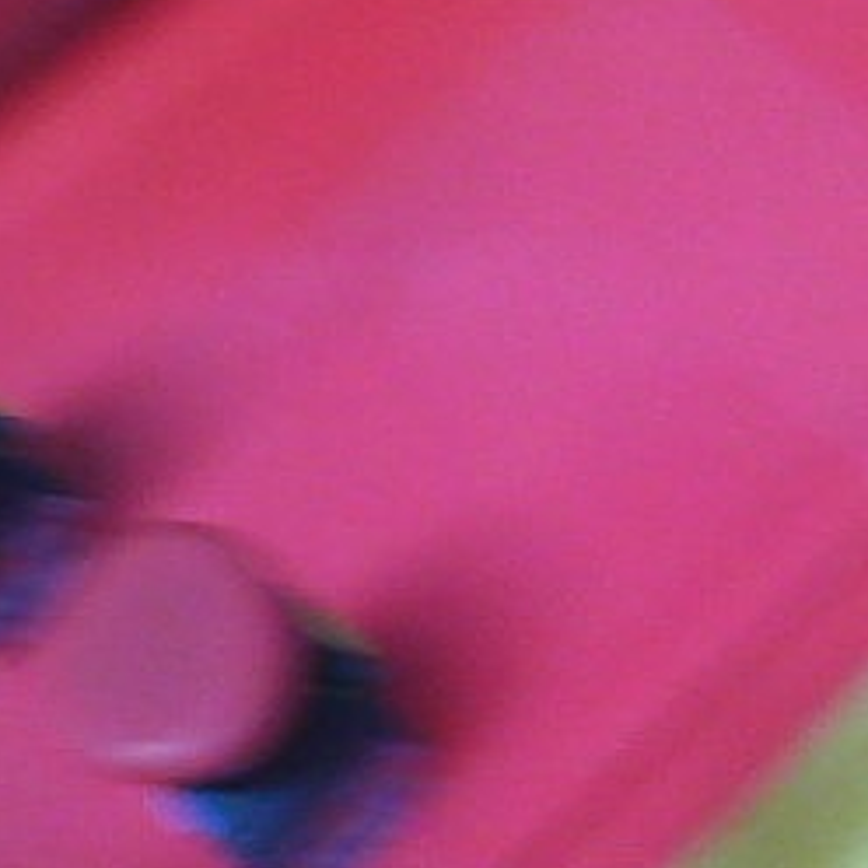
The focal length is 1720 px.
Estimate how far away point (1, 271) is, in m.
0.385
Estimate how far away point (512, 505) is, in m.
0.325
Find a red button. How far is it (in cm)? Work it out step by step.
Position in the image: (180, 656)
Endpoints: (87, 579), (263, 755)
Apparent size = sqrt((263 - 87)**2 + (755 - 579)**2) = 249 px
Real size ~ 3.7 cm
Distance = focal length * real size / apparent size = 1720 * 3.7 / 249 = 25.6 cm
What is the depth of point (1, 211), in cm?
39.4
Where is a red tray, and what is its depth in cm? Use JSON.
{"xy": [610, 225], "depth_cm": 35.0}
